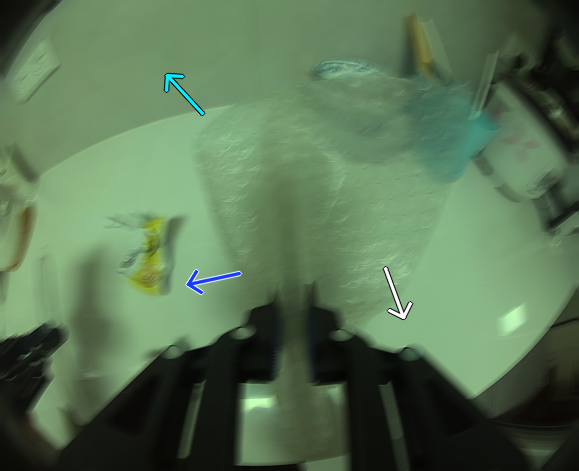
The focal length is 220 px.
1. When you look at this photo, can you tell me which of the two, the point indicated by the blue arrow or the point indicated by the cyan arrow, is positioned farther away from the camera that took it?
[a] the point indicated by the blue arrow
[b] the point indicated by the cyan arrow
[b] the point indicated by the cyan arrow
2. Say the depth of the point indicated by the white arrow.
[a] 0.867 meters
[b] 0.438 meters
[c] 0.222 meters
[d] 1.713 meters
[c] 0.222 meters
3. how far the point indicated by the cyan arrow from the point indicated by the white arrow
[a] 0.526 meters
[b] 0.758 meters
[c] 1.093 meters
[a] 0.526 meters
